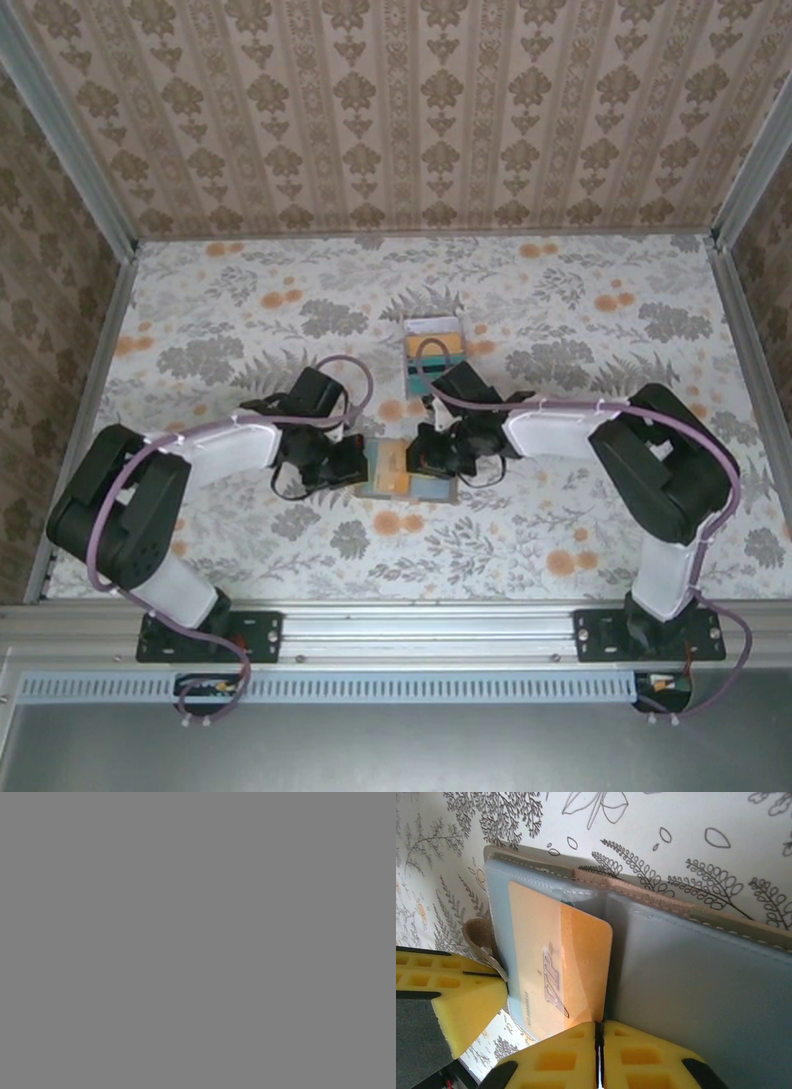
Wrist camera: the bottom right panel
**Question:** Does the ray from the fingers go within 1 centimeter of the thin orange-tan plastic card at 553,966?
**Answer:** No.

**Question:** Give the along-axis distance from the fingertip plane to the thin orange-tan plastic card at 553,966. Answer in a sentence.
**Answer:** The forward distance from the fingertips along the tool axis to the thin orange-tan plastic card at 553,966 is 1.3 centimeters.

